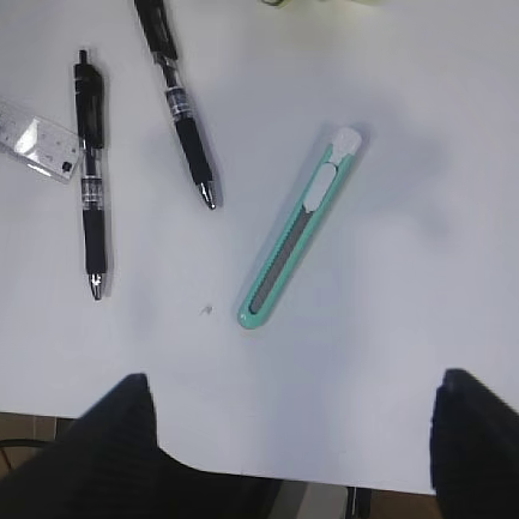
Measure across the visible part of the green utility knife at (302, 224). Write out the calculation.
Real size: about 12.7 cm
Opposite edges: (247, 327), (353, 130)
Size in the image = sqrt((353 - 247)^2 + (327 - 130)^2) = 224 px
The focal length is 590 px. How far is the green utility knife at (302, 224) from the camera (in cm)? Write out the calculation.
Distance = focal length * real size / size in the image = 590 * 12.7 / 224 = 33.5 cm
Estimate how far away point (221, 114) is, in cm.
34.7
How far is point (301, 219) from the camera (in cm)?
33.2
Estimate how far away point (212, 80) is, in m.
0.347
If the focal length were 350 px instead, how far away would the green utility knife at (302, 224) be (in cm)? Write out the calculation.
Distance = focal length * real size / size in the image = 350 * 12.7 / 224 = 19.8 cm
